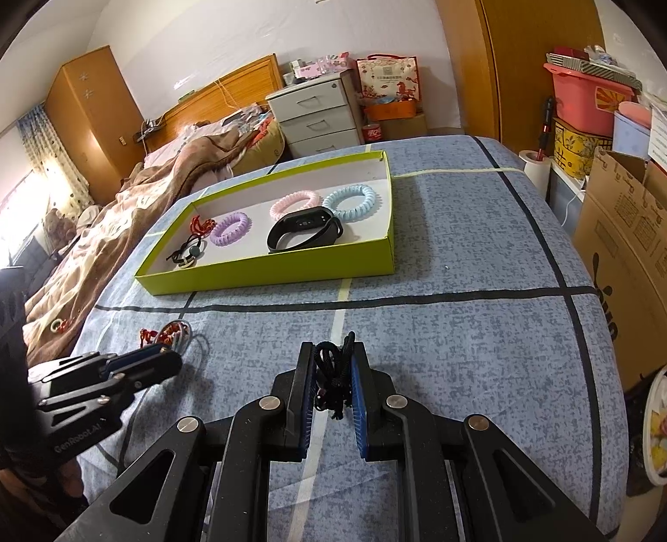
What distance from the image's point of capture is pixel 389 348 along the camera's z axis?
14.5cm

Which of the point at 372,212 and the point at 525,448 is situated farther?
the point at 372,212

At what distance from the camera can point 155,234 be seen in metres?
0.402

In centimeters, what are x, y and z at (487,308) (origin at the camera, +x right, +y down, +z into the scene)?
(9.2, 2.2, 14.0)

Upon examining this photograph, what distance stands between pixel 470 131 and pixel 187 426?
1623 mm

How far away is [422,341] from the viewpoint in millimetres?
142

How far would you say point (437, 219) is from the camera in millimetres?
209

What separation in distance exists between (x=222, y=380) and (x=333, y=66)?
5.285 feet

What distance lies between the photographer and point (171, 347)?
0.190 m

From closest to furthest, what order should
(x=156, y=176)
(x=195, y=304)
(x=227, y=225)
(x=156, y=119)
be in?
(x=195, y=304)
(x=227, y=225)
(x=156, y=176)
(x=156, y=119)

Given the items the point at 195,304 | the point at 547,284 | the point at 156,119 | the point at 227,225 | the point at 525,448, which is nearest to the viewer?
the point at 525,448

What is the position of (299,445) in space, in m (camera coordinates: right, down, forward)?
(-0.009, 0.047, 0.060)

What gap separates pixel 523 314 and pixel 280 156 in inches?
54.33

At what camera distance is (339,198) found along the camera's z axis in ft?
0.878

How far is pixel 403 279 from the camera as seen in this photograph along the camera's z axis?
177 millimetres

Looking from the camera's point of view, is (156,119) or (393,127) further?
(156,119)

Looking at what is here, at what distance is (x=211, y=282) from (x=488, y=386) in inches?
8.78

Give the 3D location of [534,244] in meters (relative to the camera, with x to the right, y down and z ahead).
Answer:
(0.152, -0.022, 0.159)

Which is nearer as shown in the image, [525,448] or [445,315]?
[525,448]

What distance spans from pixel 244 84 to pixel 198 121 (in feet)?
1.681

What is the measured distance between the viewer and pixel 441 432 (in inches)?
2.48

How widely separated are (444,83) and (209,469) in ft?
6.067

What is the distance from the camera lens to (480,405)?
0.106 metres
